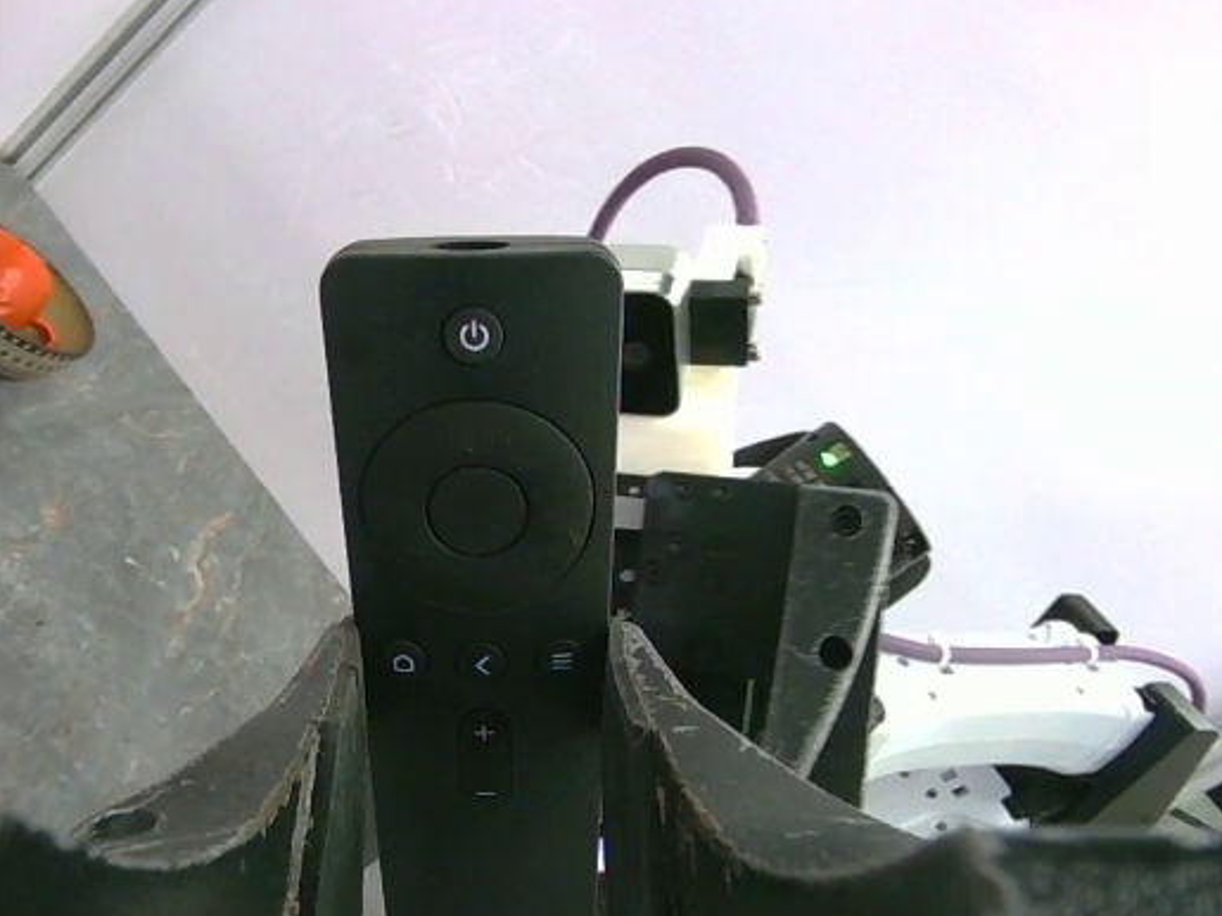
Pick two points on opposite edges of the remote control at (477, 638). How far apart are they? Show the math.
Real size ≈ 3.6 cm
Edge pixels: (361, 638), (606, 638)
Size in the image = 606 - 361 = 245 px
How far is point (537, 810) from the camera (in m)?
0.153
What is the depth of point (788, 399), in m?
0.767
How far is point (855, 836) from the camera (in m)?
0.075
